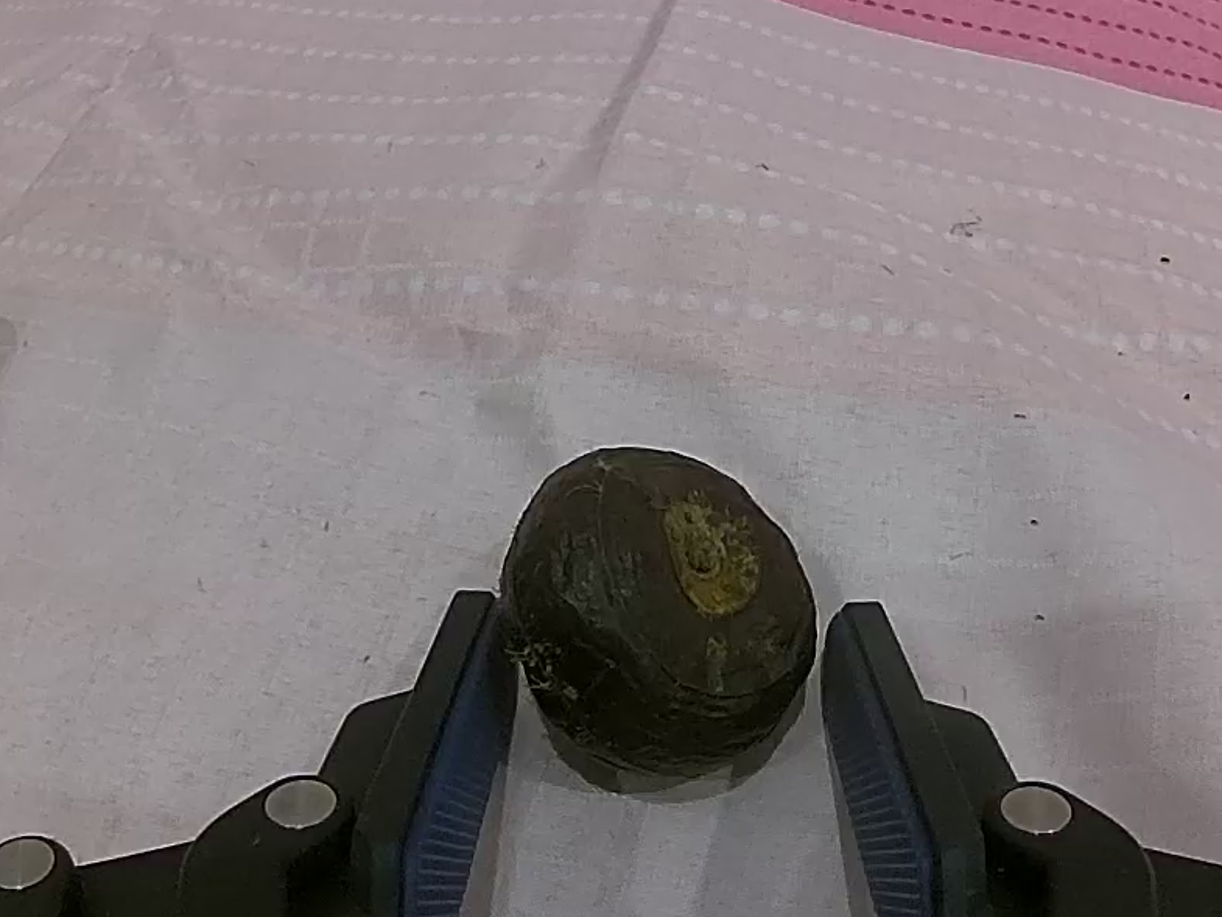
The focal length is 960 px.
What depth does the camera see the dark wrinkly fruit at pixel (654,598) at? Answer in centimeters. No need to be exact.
That's 10 cm.

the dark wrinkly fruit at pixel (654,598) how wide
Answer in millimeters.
That'd be about 34 mm.

